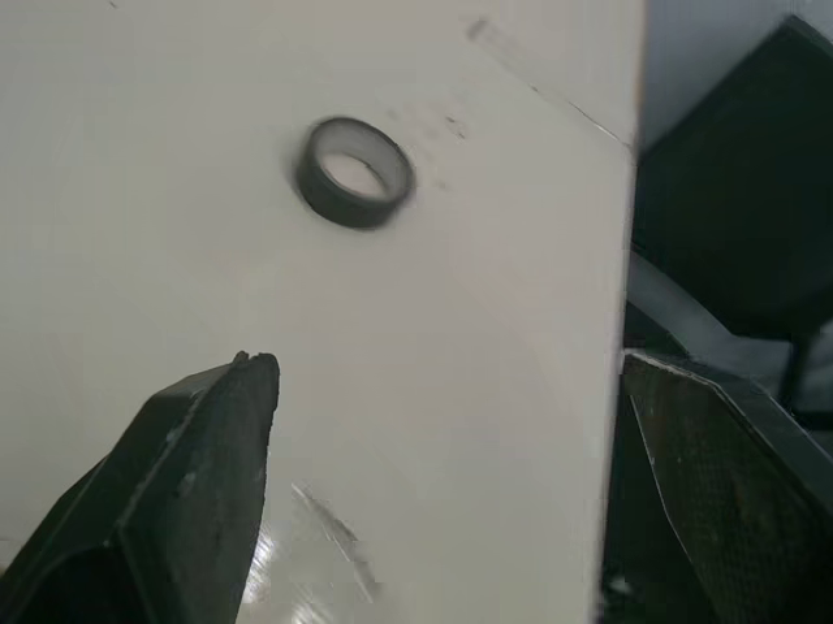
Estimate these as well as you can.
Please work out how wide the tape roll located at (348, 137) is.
4.8 cm
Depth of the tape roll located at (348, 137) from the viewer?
23.5 cm
